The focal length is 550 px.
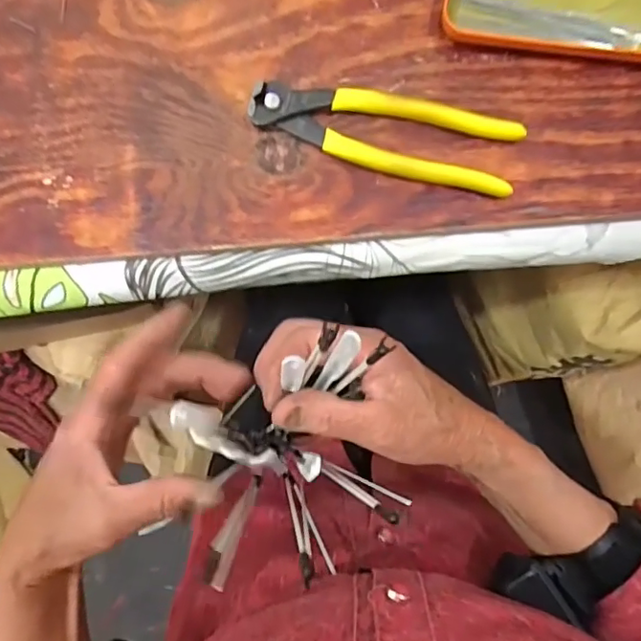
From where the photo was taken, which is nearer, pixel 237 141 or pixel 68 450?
pixel 68 450

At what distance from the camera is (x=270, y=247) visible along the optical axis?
34.7 centimetres

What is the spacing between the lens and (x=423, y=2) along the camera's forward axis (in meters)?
0.354

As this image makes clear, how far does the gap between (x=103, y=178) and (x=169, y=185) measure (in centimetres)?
4.4

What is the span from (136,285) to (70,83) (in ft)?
0.462

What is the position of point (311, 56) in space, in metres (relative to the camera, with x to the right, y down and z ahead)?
(-0.006, -0.171, 0.354)

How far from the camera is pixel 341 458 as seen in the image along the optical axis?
0.507m

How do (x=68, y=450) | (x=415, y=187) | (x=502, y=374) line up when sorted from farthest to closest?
(x=502, y=374)
(x=415, y=187)
(x=68, y=450)

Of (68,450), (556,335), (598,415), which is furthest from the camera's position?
(598,415)

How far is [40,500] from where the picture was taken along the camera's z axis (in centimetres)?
29.2

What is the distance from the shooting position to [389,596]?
9.85 inches

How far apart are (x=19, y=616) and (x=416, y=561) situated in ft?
0.783

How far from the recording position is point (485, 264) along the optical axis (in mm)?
362

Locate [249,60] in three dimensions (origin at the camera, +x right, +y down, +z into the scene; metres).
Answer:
(-0.047, -0.170, 0.357)

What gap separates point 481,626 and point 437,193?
235 mm

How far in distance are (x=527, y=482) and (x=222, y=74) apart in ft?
1.045

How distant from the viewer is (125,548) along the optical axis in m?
1.074

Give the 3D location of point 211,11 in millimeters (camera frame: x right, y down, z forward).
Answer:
(-72, -205, 363)

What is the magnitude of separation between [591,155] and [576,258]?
65mm

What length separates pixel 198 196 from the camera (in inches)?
13.78

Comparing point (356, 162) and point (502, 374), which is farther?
point (502, 374)

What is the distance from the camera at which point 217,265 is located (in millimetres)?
362

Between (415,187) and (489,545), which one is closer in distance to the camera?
(415,187)
